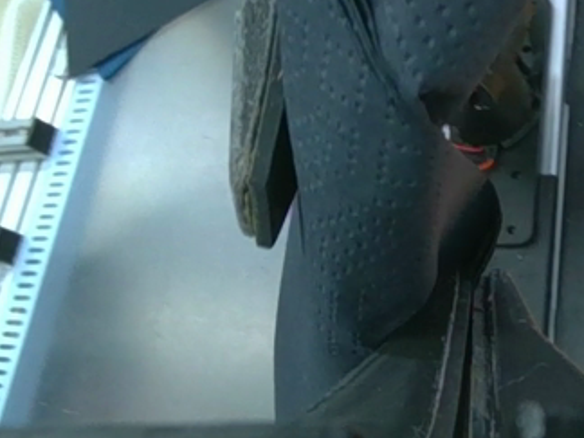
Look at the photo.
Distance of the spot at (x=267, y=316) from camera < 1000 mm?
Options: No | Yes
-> Yes
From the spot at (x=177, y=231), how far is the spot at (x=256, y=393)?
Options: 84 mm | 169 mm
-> 169 mm
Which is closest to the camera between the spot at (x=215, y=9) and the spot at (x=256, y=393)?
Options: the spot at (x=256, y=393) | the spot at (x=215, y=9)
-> the spot at (x=256, y=393)
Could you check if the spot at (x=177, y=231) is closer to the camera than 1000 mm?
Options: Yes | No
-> Yes
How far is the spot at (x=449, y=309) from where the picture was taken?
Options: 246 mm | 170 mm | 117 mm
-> 117 mm
